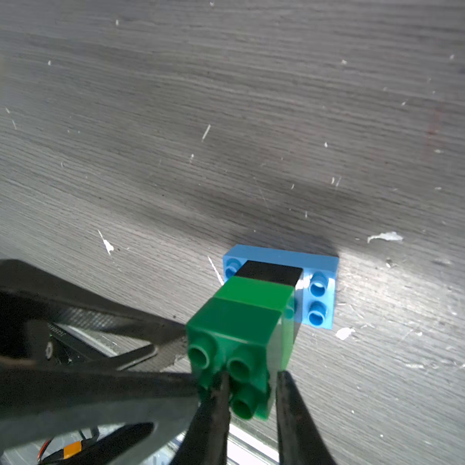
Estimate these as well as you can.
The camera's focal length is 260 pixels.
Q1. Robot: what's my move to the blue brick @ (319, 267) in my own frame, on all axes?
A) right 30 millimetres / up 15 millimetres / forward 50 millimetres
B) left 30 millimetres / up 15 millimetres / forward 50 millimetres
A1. A

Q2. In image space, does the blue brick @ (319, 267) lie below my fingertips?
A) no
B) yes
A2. A

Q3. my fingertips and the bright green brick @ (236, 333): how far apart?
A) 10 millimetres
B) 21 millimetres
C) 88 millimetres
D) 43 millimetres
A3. B

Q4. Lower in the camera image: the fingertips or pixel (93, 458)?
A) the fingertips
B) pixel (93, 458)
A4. B

